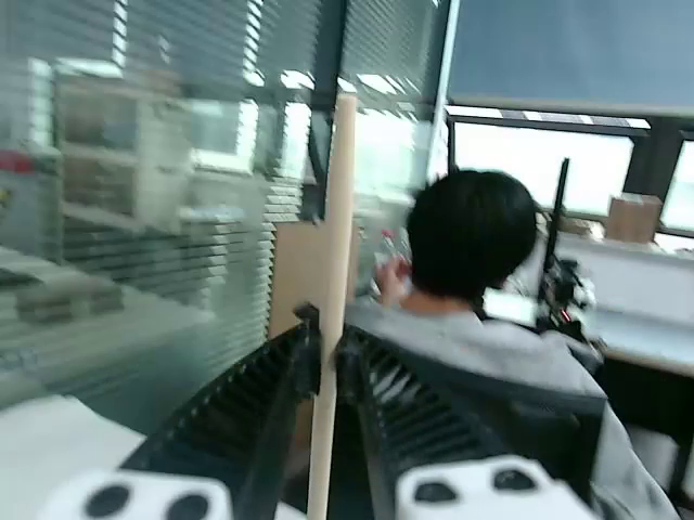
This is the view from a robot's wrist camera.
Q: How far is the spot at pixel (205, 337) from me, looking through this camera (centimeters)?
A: ~106.4 centimetres
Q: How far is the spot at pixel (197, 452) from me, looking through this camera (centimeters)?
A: ~8.5 centimetres
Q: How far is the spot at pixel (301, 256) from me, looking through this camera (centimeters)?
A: ~127.2 centimetres
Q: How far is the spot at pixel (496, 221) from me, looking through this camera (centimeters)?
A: ~71.4 centimetres
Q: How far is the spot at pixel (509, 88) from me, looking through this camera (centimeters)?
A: ~185.9 centimetres
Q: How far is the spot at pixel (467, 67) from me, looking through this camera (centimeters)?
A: ~190.9 centimetres
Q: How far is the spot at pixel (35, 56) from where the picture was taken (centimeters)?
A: ~70.2 centimetres
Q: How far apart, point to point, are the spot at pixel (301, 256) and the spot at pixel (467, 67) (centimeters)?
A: ~113.3 centimetres
